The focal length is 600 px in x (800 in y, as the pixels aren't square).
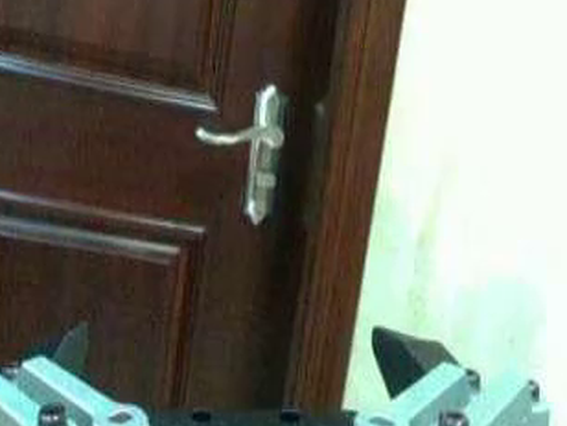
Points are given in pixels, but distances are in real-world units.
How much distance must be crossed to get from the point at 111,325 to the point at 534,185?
0.55 m

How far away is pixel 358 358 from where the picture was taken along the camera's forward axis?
0.77 metres

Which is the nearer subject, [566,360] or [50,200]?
[50,200]

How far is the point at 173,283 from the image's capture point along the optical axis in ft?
2.59

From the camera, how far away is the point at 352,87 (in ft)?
2.29

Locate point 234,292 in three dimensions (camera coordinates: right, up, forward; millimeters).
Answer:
(-67, -78, 811)

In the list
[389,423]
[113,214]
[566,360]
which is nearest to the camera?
[389,423]

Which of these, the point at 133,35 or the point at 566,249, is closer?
the point at 133,35

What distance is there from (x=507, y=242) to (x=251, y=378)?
0.35m

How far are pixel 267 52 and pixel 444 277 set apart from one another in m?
0.30

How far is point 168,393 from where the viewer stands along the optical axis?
0.81m

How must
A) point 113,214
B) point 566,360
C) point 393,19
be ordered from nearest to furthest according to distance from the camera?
1. point 393,19
2. point 113,214
3. point 566,360

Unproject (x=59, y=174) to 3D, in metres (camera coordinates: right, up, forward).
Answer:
(-0.285, 0.036, 0.734)

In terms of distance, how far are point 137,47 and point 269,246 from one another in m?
0.26

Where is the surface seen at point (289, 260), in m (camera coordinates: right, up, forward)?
(0.006, -0.045, 0.784)

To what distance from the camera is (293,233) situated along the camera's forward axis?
0.78 m

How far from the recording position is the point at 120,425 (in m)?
0.13

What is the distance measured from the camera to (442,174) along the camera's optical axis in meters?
0.76

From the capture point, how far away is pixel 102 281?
2.523 feet

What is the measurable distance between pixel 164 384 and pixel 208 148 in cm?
24.8

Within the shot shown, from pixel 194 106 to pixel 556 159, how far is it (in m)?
0.46

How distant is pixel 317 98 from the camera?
748 mm
